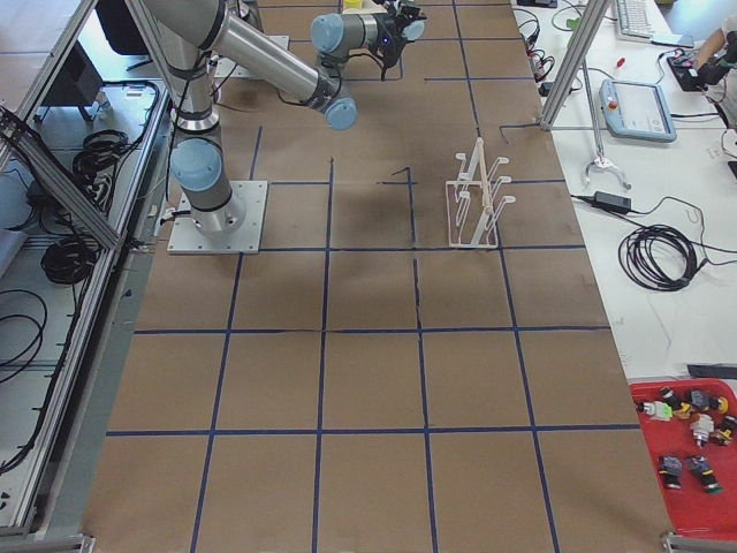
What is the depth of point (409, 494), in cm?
88.3
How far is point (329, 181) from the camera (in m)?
1.303
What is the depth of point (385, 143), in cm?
138.4
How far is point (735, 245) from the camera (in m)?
1.260
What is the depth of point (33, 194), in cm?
202.6
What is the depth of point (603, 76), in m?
1.636
